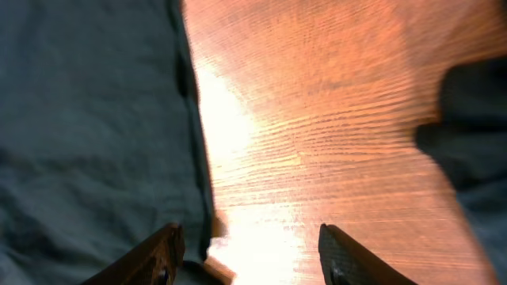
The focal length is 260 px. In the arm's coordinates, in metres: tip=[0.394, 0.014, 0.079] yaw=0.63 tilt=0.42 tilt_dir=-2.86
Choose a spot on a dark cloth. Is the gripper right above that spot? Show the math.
Dark cloth: pixel (463, 141)
Spot straight below the gripper: (304, 156)
Offset right in the picture ≈ 0.082 m
Offset up in the picture ≈ 0.024 m
Picture right, in the arm's axes = (cos(yaw), sin(yaw)) = (cos(0.63), sin(0.63)) = (0.808, 0.589)
Picture up, in the arm's axes = (-sin(yaw), cos(yaw)) = (-0.589, 0.808)
Move = offset right * picture right + offset up * picture up = 0.082 * (0.808, 0.589) + 0.024 * (-0.589, 0.808) = (0.052, 0.068) m
Target = tip + move = (0.394, 0.014) + (0.052, 0.068) = (0.446, 0.082) m
Distance to move = sqrt(0.052^2 + 0.068^2) = 0.086 m
Lined up (within 0.02 m)? 0.086 >= 0.02, so no
